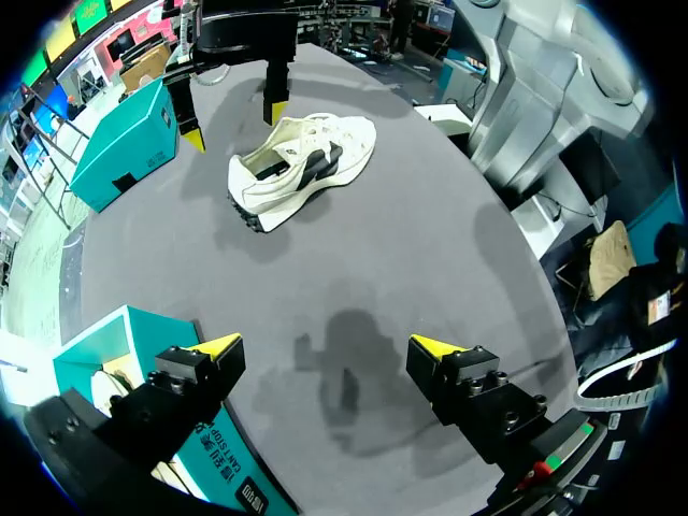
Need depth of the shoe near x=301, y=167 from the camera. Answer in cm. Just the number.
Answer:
28.7
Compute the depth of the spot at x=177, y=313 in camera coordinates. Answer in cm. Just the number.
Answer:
28.6
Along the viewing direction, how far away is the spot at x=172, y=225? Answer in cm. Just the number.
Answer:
34.1
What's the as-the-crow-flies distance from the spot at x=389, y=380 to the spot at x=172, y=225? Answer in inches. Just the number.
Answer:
17.5
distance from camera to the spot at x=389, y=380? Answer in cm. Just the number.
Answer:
26.8
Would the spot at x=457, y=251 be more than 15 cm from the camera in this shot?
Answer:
Yes.
